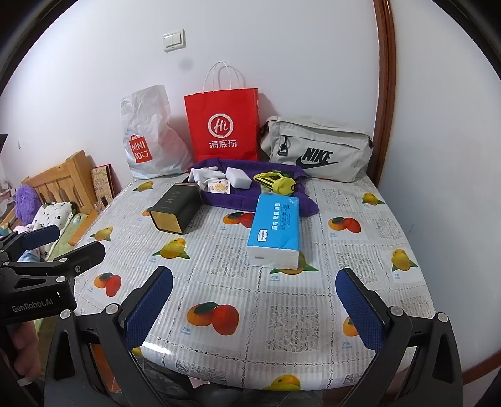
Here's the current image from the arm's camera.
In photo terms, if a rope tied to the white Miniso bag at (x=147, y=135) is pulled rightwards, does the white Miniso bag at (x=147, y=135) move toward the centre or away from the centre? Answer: toward the centre
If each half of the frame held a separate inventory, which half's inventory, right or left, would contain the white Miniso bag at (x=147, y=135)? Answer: left
